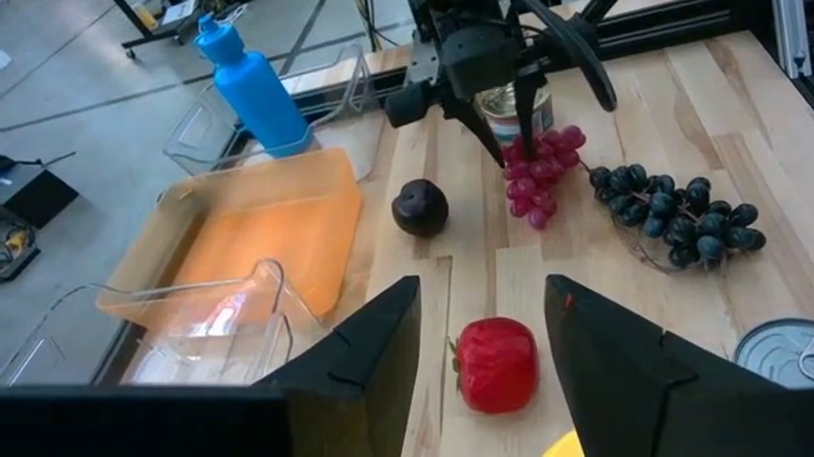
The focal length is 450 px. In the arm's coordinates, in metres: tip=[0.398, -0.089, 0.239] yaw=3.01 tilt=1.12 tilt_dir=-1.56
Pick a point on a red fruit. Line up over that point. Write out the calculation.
Red fruit: pixel (493, 348)
Going straight down, the gripper lands: below the image
Offset right in the image ~ -0.033 m
Offset up in the image ~ 0.080 m
Image right, in the arm's axes = (cos(yaw), sin(yaw)) = (cos(3.01), sin(3.01)) = (-0.991, 0.131)
Image up, in the arm's axes = (-sin(yaw), cos(yaw)) = (-0.131, -0.991)
Move = offset right * image right + offset up * image up = -0.033 * (-0.991, 0.131) + 0.080 * (-0.131, -0.991) = (0.022, -0.084) m
New position = tip + move = (0.398, -0.089) + (0.022, -0.084) = (0.420, -0.173) m
Length of the move = sqrt(0.022**2 + (-0.084)**2) = 0.087 m
Lined up to begin with (within 0.02 m)? 0.087 >= 0.02, so no
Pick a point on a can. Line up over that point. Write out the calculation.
Can: pixel (800, 353)
Going straight down, the gripper lands: below the image
Offset right in the image ~ 0.158 m
Offset up in the image ~ 0.065 m
Image right, in the arm's axes = (cos(yaw), sin(yaw)) = (cos(3.01), sin(3.01)) = (-0.991, 0.131)
Image up, in the arm's axes = (-sin(yaw), cos(yaw)) = (-0.131, -0.991)
Move = offset right * image right + offset up * image up = 0.158 * (-0.991, 0.131) + 0.065 * (-0.131, -0.991) = (-0.165, -0.044) m
New position = tip + move = (0.398, -0.089) + (-0.165, -0.044) = (0.233, -0.133) m
Length of the move = sqrt((-0.165)**2 + (-0.044)**2) = 0.171 m
Lined up to begin with (within 0.02 m)? 0.171 >= 0.02, so no
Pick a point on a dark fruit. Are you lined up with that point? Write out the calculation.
Dark fruit: pixel (420, 209)
Going straight down, the gripper lands: below the image
Offset right in the image ~ -0.099 m
Offset up in the image ~ 0.243 m
Image right, in the arm's axes = (cos(yaw), sin(yaw)) = (cos(3.01), sin(3.01)) = (-0.991, 0.131)
Image up, in the arm's axes = (-sin(yaw), cos(yaw)) = (-0.131, -0.991)
Move = offset right * image right + offset up * image up = -0.099 * (-0.991, 0.131) + 0.243 * (-0.131, -0.991) = (0.066, -0.254) m
New position = tip + move = (0.398, -0.089) + (0.066, -0.254) = (0.464, -0.343) m
Length of the move = sqrt(0.066**2 + (-0.254)**2) = 0.262 m
Lined up (within 0.02 m)? 0.262 >= 0.02, so no
